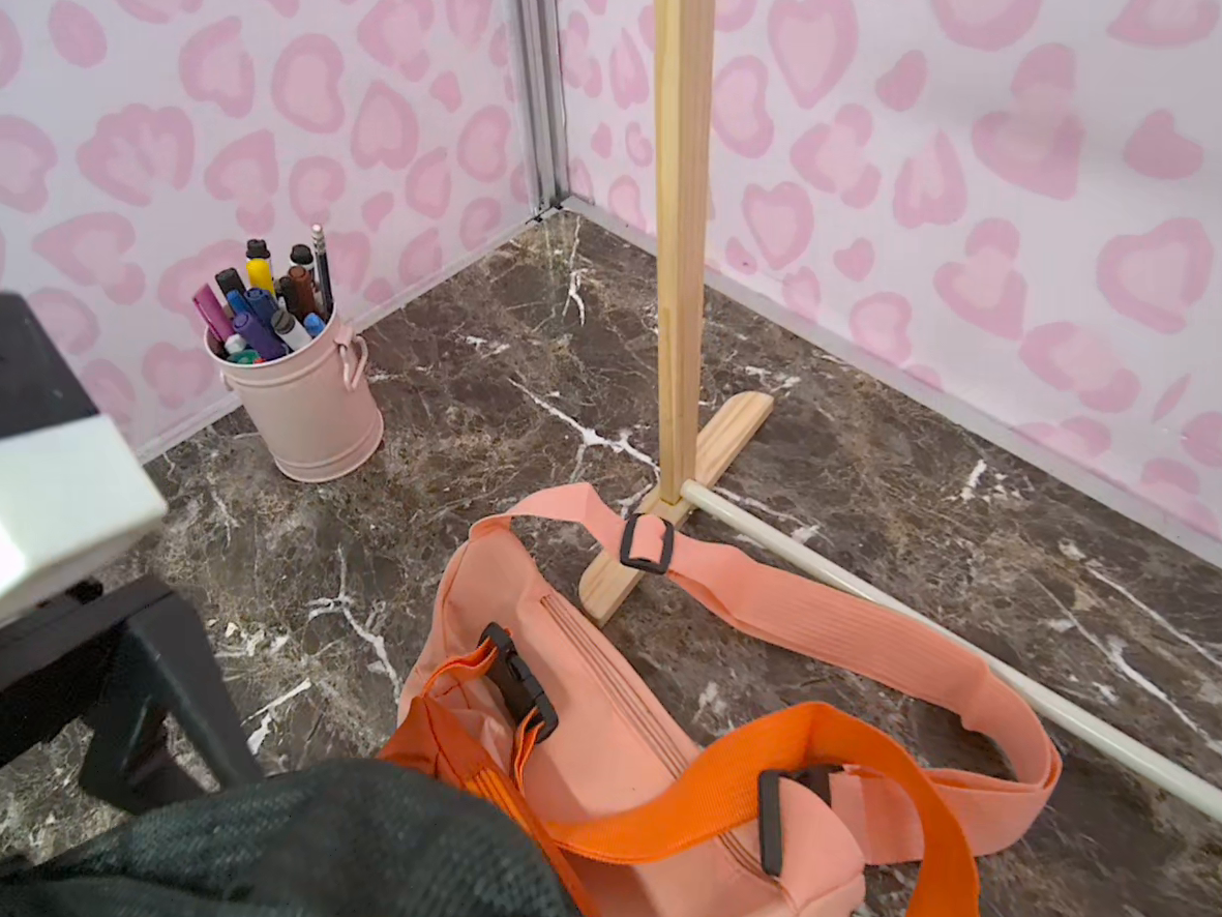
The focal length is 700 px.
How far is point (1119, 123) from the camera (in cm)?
39.1
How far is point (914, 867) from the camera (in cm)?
35.6
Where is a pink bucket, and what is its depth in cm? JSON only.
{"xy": [314, 412], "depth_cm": 50.2}
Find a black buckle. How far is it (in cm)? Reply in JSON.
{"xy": [513, 679], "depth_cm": 39.7}
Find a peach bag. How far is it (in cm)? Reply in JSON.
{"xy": [714, 848], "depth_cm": 35.1}
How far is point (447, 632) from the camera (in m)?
0.419
